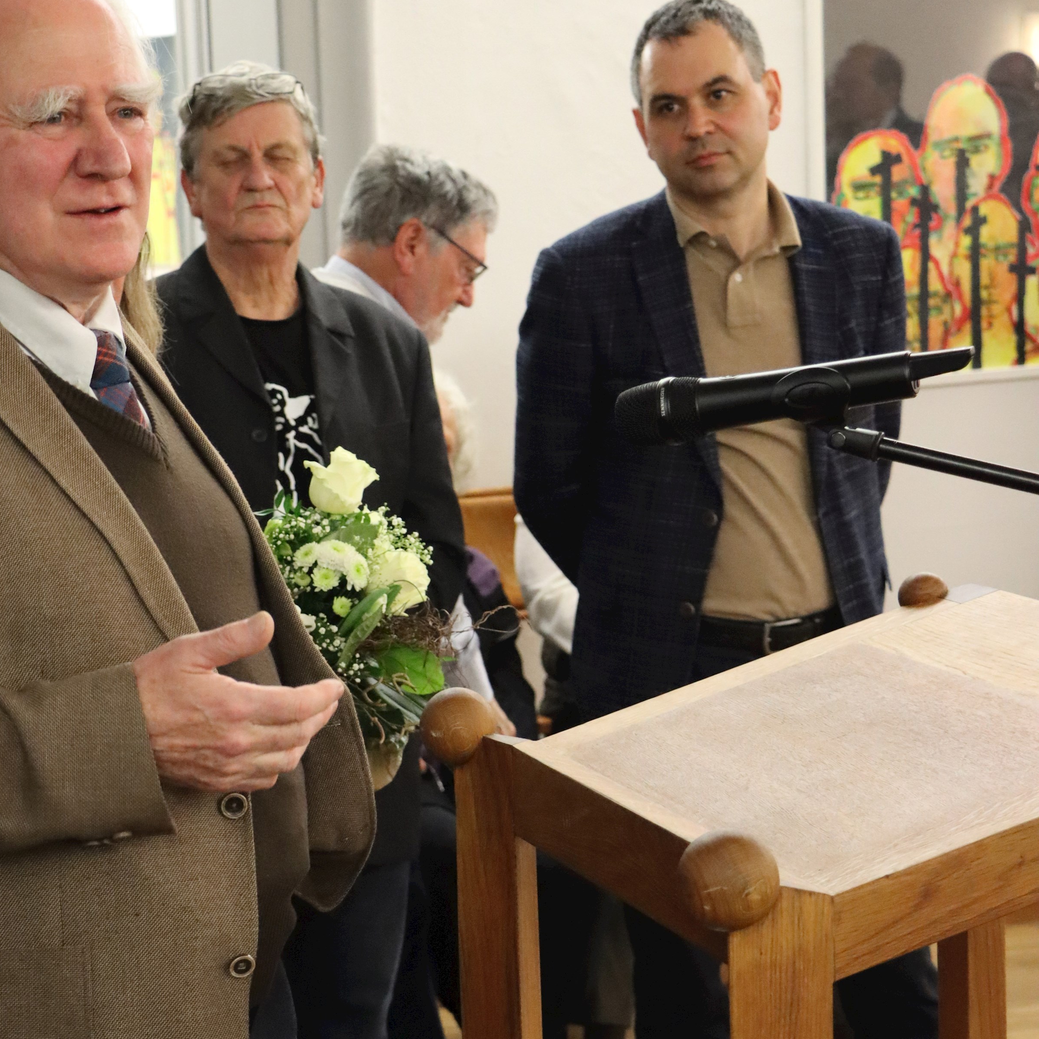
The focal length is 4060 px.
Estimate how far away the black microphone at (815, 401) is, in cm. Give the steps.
Opposite edges: (614, 410), (966, 365)
Physical size parallel to the image plane ≈ 24.7 cm
Apparent size = sqrt((966 - 614)^2 + (410 - 365)^2) = 355 px
Depth = focal length * physical size / apparent size = 4060 * 24.7 / 355 = 282.5 cm
